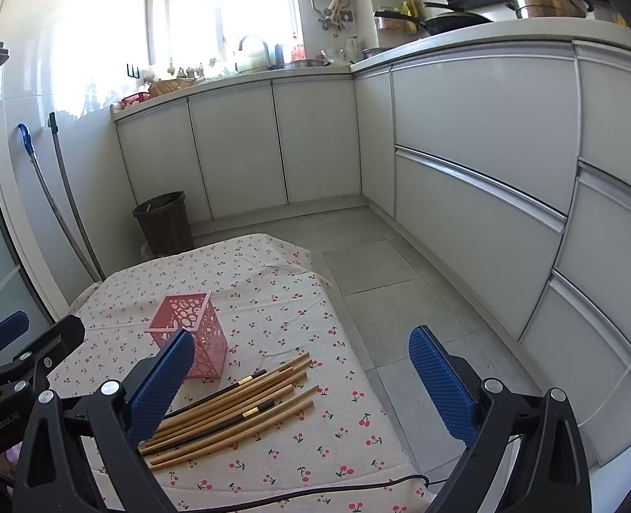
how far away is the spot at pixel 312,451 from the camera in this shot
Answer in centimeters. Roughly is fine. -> The distance between the lens and the spot at pixel 312,451 is 23 centimeters.
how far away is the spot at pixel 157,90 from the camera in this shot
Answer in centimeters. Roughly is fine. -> The distance between the lens and the spot at pixel 157,90 is 99 centimeters.
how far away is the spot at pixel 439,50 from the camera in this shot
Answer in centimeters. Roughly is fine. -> The distance between the lens and the spot at pixel 439,50 is 51 centimeters.
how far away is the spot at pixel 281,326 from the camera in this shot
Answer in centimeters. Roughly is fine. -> The distance between the lens and the spot at pixel 281,326 is 41 centimeters.
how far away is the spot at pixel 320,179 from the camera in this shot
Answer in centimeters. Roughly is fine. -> The distance between the lens and the spot at pixel 320,179 is 135 centimeters.
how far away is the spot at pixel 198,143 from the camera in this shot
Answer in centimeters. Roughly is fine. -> The distance between the lens and the spot at pixel 198,143 is 111 centimeters.
